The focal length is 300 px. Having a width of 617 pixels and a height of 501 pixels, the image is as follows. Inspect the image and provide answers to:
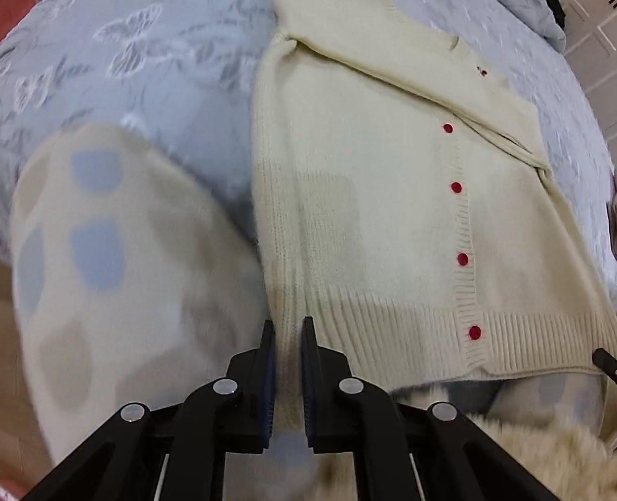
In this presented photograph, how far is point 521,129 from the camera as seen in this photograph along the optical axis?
0.367 m

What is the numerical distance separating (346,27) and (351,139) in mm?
166

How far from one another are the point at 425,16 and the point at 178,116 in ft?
1.688

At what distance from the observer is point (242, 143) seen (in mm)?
254

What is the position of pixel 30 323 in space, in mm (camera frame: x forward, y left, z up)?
(105, 144, -38)

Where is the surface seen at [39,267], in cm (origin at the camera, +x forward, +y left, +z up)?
(11.0, 13.6, -0.9)

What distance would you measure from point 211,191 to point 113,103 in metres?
0.140

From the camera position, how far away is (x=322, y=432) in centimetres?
6.6

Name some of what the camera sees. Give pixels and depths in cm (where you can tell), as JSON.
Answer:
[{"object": "pale blue butterfly bedspread", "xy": [141, 52], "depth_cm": 24.1}, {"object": "cream knit cardigan", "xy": [378, 224]}]

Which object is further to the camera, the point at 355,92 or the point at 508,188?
the point at 508,188

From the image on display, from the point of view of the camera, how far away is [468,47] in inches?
16.85

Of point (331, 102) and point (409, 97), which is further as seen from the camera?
point (409, 97)

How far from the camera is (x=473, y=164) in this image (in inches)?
12.02

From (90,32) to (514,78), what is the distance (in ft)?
2.565

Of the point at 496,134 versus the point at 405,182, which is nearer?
the point at 405,182

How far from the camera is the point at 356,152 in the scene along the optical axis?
24.7 cm

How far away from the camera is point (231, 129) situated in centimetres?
25.4

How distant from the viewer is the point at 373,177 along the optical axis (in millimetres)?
245
